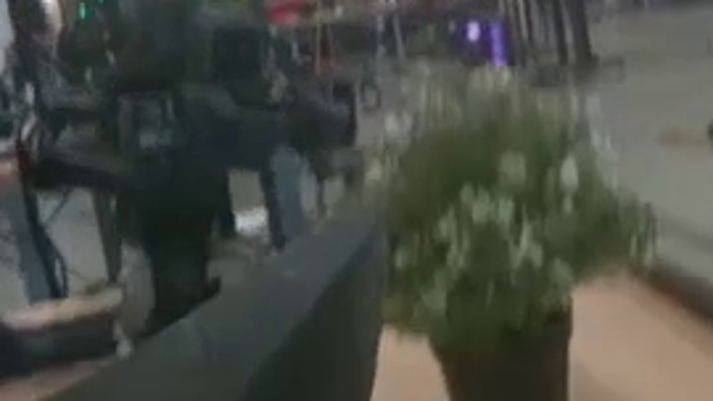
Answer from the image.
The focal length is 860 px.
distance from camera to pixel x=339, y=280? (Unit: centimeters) That's 8 cm.
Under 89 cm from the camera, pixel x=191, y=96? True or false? True.
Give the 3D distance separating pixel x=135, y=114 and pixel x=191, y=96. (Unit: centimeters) Looks like 5 cm.
